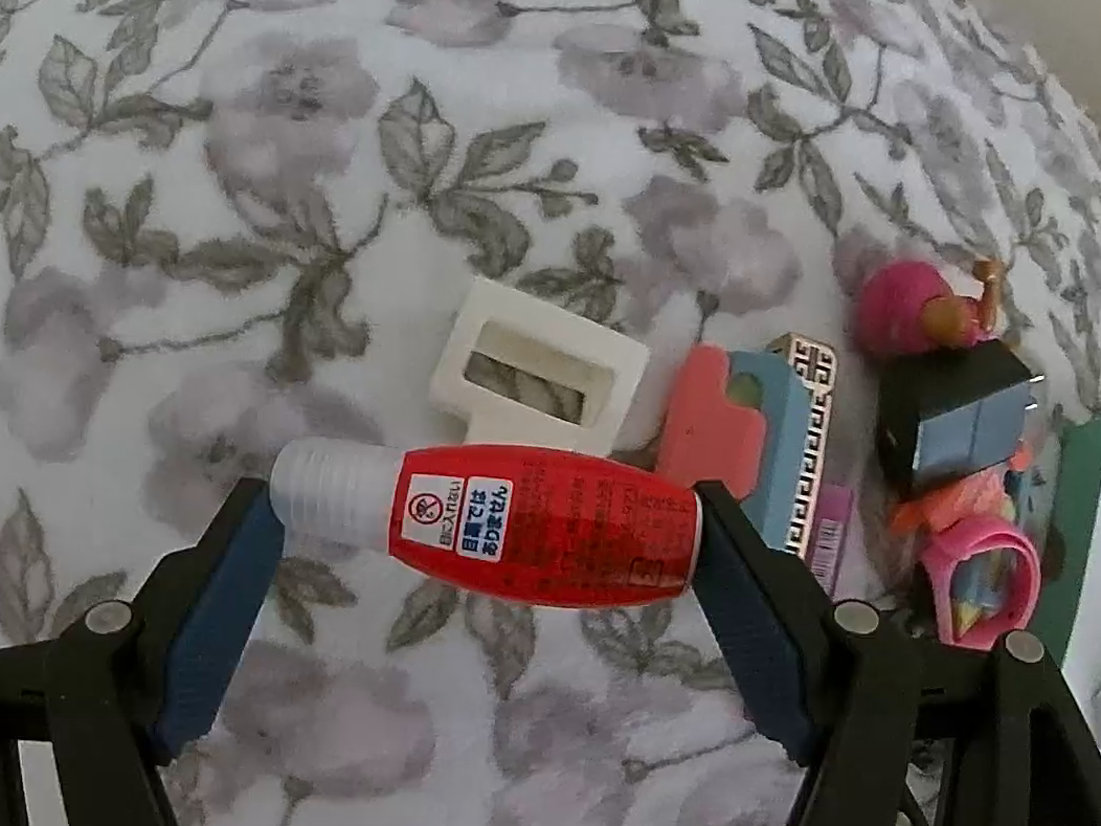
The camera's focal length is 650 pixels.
If you stretched a string from the pink watch at pixel <969, 539> straight to the floral bedspread at pixel <126, 160>, how long would it be?
Options: 172 mm | 563 mm | 312 mm
312 mm
I'm curious how wide the red bottle at pixel <527, 525> is.
Options: 45 mm | 25 mm
25 mm
